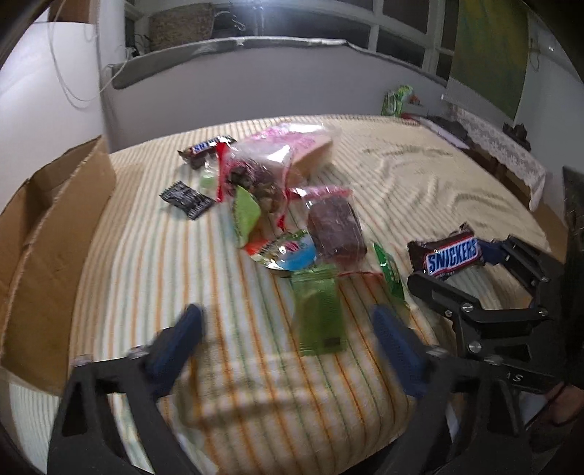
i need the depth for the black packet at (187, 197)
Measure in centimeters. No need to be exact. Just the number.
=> 18
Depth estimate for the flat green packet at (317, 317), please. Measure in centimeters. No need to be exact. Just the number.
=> 11
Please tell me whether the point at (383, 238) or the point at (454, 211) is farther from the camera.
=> point at (454, 211)
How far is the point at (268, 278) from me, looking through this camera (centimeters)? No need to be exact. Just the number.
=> 13
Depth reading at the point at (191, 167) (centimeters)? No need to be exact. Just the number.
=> 22
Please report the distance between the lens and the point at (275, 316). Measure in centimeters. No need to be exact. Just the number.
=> 12
